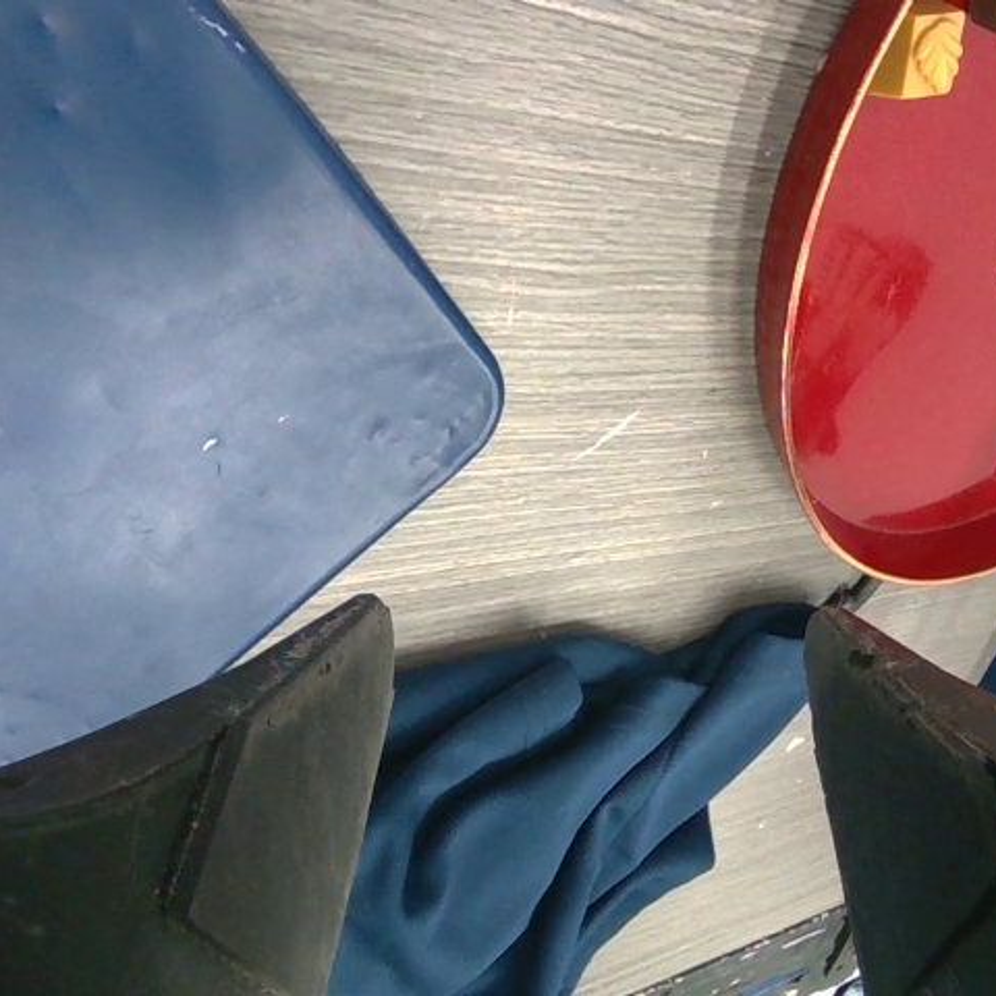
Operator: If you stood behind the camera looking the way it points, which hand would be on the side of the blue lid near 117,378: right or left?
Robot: Left
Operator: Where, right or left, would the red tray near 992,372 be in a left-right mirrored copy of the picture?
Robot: Left
